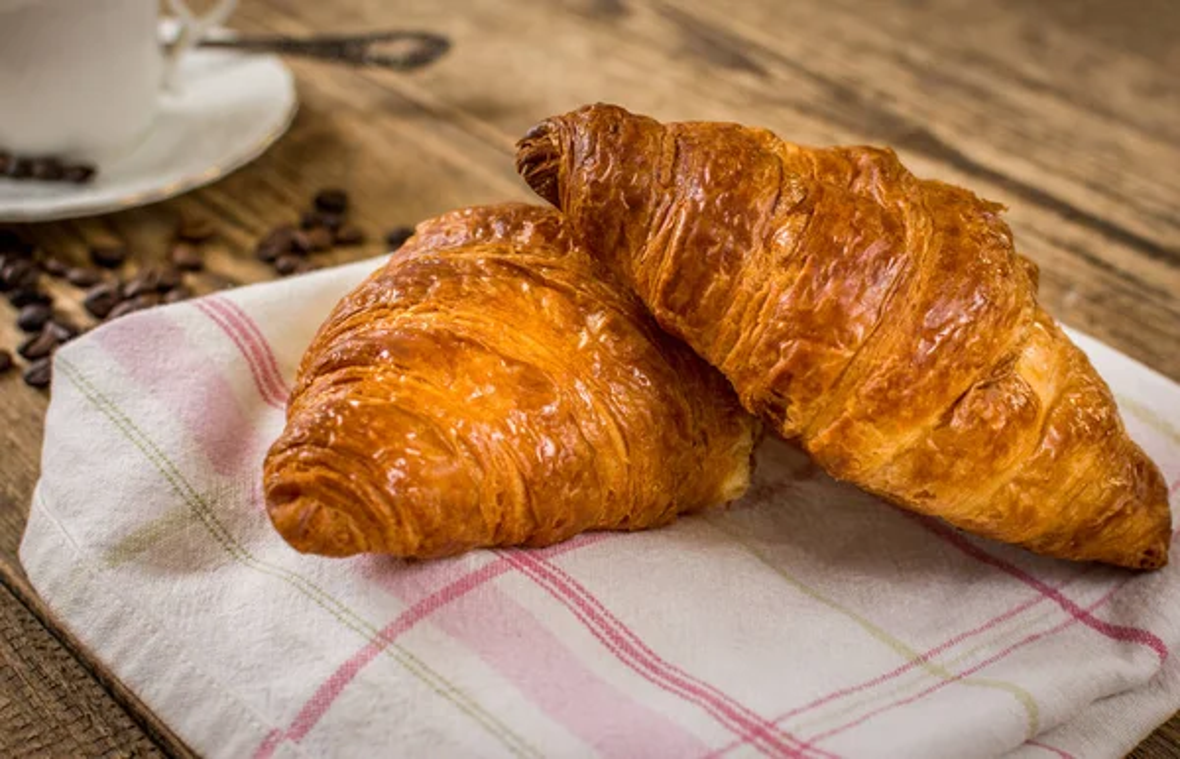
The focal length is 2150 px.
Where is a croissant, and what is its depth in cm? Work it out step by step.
Location: (860, 325)
Opposite edges: (553, 118), (1167, 531)
Size in the image = sqrt((1167 - 553)^2 + (531 - 118)^2) = 740 px
True size ≈ 14.5 cm
Depth = focal length * true size / size in the image = 2150 * 14.5 / 740 = 42.1 cm
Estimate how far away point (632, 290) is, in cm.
43.7
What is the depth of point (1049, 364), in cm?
43.1
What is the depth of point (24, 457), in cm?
48.7
